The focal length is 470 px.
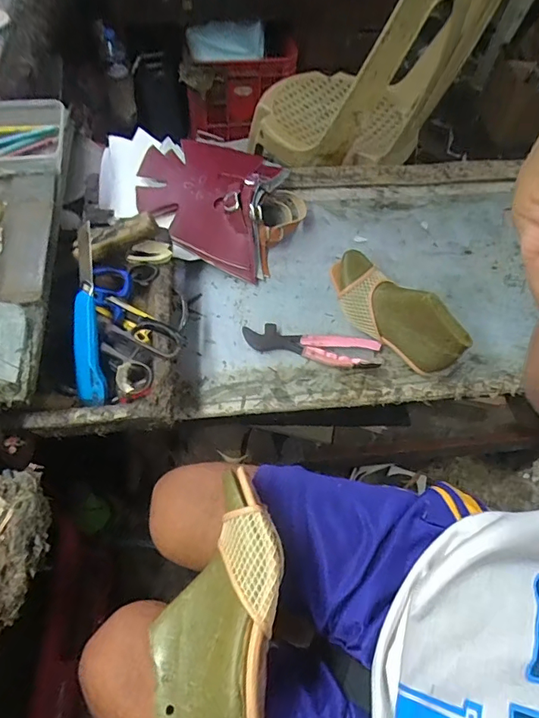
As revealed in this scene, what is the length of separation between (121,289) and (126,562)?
2.129 ft

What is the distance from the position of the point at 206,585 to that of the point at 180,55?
1504mm

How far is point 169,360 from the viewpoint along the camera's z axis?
572mm

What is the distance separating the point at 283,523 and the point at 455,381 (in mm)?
345

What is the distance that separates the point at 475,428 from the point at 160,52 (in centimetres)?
139.8

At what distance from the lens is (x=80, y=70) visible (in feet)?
4.374

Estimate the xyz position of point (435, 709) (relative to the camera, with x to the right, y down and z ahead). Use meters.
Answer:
(0.117, 0.247, 0.333)

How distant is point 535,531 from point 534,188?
400 mm

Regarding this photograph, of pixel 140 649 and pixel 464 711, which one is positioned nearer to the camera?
pixel 464 711

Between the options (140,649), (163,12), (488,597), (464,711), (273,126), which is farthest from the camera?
(163,12)

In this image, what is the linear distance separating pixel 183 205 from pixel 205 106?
0.943 meters

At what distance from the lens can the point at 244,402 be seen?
2.102 feet

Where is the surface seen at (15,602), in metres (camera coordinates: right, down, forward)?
(-0.240, 0.230, 0.446)

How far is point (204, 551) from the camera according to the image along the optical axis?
48.0 cm

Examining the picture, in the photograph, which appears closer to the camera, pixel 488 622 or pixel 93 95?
pixel 488 622

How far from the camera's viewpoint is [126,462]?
2.939ft

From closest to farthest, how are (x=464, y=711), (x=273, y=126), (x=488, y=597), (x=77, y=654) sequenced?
(x=464, y=711) < (x=488, y=597) < (x=77, y=654) < (x=273, y=126)

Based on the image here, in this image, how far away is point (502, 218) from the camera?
0.858 m

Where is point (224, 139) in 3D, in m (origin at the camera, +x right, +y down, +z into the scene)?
(-0.144, -0.704, 1.519)

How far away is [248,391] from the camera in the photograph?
65.1 centimetres

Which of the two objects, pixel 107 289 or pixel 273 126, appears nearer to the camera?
pixel 107 289

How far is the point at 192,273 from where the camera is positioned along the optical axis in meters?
0.748

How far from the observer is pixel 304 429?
0.944 m
